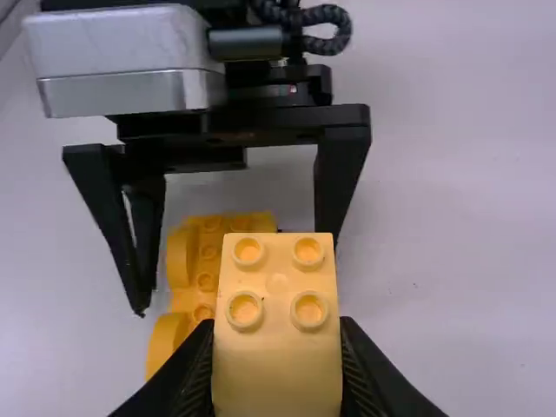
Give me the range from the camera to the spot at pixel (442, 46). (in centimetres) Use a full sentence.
From the viewpoint of this photo, the spot at pixel (442, 46) is 28.8 cm away.
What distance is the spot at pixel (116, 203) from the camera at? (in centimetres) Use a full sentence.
The image puts the spot at pixel (116, 203) at a depth of 14.5 cm.
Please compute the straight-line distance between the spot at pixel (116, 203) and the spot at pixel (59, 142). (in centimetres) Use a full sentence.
Between the spot at pixel (116, 203) and the spot at pixel (59, 142), the distance is 16.1 cm.
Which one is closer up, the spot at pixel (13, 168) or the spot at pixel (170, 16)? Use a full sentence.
Of the spot at pixel (13, 168) and the spot at pixel (170, 16), the shallower in depth is the spot at pixel (170, 16).
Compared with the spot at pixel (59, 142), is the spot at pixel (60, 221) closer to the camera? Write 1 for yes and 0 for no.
1
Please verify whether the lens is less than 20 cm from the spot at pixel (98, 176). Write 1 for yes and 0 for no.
1
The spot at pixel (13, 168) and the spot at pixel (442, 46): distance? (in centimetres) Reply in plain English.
Straight-line distance, the spot at pixel (13, 168) to the spot at pixel (442, 46): 35.5 cm.
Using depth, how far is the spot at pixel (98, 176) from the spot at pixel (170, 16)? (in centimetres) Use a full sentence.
The Euclidean distance from the spot at pixel (98, 176) to the spot at pixel (170, 16) measures 8.5 cm.
